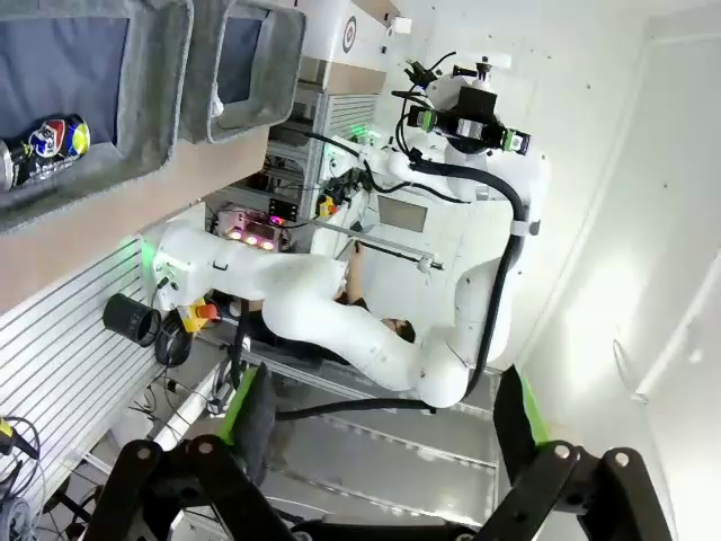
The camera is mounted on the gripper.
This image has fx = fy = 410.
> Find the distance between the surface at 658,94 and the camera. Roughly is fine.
2.2 meters
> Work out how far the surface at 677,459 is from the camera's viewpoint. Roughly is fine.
1.3 meters
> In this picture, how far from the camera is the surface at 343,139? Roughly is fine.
2.0 meters
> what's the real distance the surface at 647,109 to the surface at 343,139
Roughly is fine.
2.4 meters
